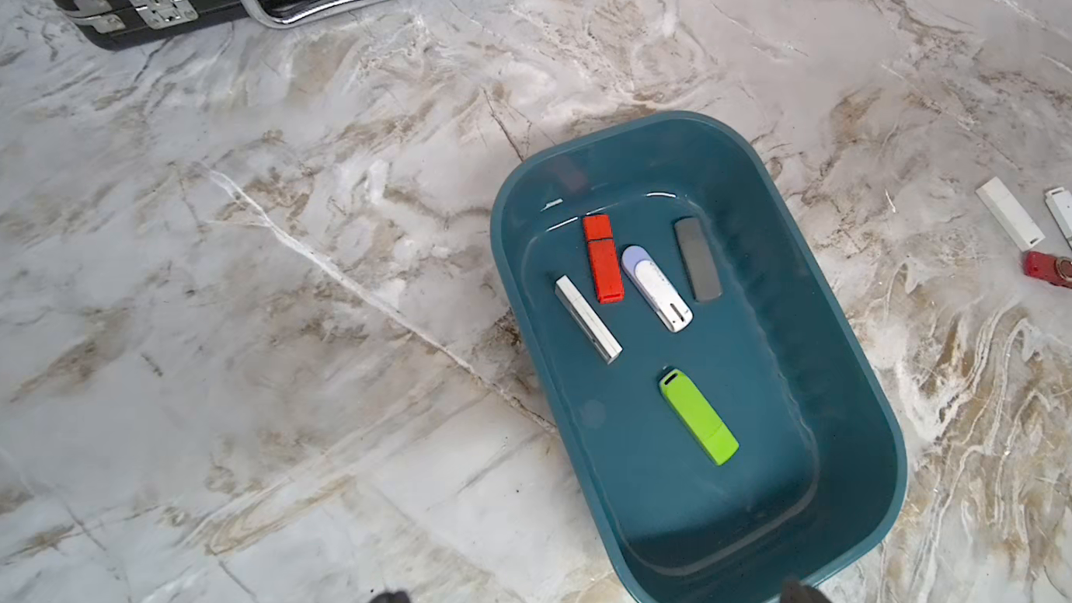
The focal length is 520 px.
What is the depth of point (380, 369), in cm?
30.3
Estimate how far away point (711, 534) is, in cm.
30.0
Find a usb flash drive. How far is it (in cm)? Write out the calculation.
Pixel: (656, 286)
Endpoints: (626, 248), (684, 326)
Apparent size = sqrt((684 - 626)**2 + (326 - 248)**2) = 97 px
True size ~ 5.9 cm
Depth = focal length * true size / apparent size = 520 * 5.9 / 97 = 31.6 cm
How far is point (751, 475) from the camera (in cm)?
31.2
